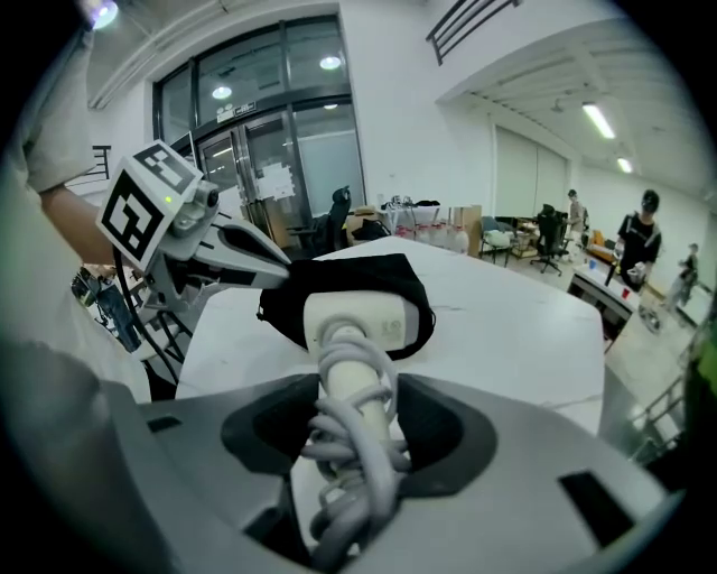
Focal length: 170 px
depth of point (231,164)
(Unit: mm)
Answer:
~1855 mm
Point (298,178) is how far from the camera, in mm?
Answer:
~2203 mm
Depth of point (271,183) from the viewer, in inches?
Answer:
~85.1 in
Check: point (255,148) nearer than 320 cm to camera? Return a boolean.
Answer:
True
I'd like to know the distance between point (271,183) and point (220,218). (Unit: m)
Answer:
~2.793 m
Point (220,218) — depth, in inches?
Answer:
~5.9 in
